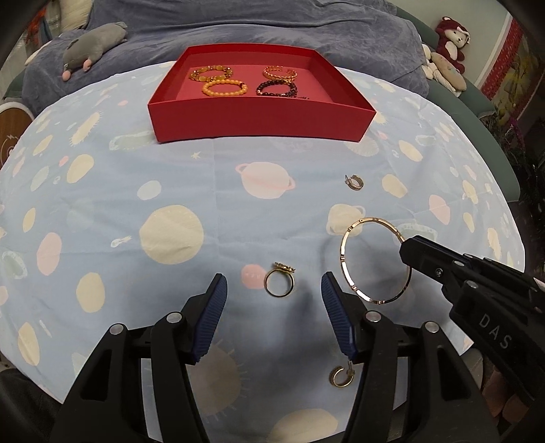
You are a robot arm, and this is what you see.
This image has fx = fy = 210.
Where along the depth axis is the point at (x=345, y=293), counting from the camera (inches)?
Approx. 3.7in.
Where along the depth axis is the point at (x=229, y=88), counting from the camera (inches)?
Approx. 10.2in.
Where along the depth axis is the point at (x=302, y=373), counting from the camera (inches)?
Approx. 4.4in.
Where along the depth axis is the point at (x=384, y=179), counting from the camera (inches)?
Approx. 8.2in.
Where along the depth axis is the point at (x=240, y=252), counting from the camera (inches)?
Approx. 5.8in.
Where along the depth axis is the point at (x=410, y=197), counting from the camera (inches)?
Approx. 8.0in.
